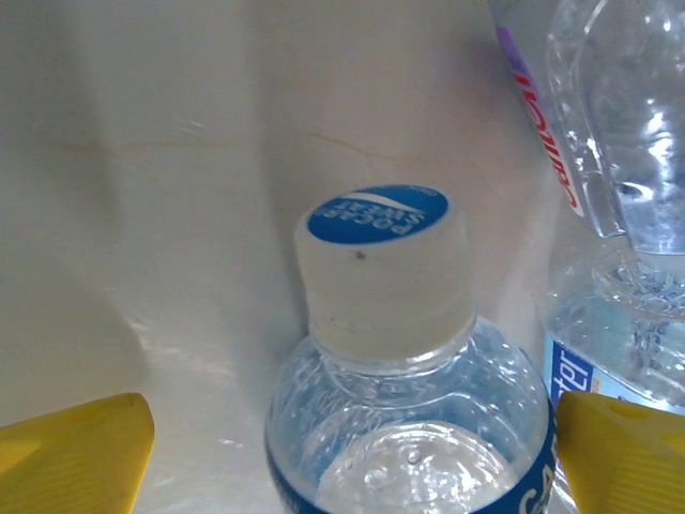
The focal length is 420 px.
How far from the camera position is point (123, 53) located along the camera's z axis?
0.074m

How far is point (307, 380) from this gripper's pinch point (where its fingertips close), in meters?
0.012

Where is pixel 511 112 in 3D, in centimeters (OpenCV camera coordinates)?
(4.7, -4.0, 11.7)

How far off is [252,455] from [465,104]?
4.57 inches

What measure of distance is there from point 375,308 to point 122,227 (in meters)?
0.054

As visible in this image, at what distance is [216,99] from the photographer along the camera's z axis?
84 mm

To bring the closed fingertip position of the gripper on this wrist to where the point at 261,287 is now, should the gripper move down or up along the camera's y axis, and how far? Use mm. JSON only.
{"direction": "up", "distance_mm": 27}

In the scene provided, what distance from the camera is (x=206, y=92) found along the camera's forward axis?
8.2 cm

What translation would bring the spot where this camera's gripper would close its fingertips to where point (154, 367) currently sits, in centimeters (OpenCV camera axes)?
(-4.7, -0.8, 0.7)

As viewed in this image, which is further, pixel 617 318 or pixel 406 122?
pixel 617 318

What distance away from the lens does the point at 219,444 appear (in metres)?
0.118

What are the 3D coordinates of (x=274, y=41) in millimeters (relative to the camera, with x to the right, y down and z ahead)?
(-14, -43, 84)

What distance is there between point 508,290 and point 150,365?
0.115 meters

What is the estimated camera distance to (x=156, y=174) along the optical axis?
8.4 cm

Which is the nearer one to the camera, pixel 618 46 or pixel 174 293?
pixel 618 46

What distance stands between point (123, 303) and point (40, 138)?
0.036m

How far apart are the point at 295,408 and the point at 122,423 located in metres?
0.035

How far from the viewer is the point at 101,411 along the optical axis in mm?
81

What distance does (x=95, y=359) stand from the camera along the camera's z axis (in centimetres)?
9.3

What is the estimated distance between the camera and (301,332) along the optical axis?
4.52 inches

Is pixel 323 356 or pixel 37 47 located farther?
pixel 323 356

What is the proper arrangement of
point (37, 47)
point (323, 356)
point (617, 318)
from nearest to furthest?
point (37, 47)
point (323, 356)
point (617, 318)

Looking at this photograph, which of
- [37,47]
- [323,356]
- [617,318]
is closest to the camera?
[37,47]

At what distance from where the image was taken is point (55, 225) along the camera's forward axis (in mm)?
80

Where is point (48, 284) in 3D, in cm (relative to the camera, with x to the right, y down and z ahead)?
(-5.9, 0.6, 8.3)

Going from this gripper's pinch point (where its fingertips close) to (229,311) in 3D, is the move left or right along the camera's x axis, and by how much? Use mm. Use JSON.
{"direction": "left", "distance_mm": 29}
